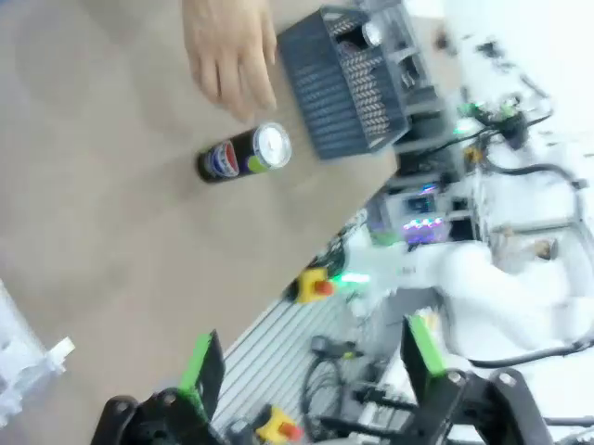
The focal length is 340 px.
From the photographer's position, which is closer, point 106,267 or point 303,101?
point 106,267

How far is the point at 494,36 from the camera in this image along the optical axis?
2770mm

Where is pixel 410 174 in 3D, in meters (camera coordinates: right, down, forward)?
(0.924, -0.434, 2.629)

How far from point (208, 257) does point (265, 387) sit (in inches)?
16.27

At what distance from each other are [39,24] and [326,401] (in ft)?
3.444

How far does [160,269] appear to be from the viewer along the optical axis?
41.8cm

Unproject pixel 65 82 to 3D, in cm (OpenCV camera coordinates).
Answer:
(-28.4, -17.9, 31.6)

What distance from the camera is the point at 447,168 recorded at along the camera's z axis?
2.405 meters

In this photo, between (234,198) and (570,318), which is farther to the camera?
(570,318)

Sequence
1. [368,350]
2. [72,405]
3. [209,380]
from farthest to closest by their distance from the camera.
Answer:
[368,350] > [72,405] > [209,380]

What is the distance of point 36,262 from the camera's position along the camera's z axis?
29.4 centimetres

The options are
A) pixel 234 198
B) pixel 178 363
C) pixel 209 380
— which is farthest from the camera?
pixel 234 198

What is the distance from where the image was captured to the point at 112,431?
81 mm

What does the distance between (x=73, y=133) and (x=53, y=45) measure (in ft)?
0.413

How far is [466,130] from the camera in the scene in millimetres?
2108

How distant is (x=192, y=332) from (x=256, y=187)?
25.3 cm

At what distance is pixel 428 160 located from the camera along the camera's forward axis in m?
2.516

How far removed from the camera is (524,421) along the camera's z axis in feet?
0.213

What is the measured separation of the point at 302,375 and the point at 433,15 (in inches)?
104.11

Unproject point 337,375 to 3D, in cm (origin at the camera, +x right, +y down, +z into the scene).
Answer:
(11.7, 43.1, 92.0)

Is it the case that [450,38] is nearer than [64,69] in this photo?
No

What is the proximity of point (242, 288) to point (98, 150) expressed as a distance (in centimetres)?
29.9

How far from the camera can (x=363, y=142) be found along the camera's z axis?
1.957 ft
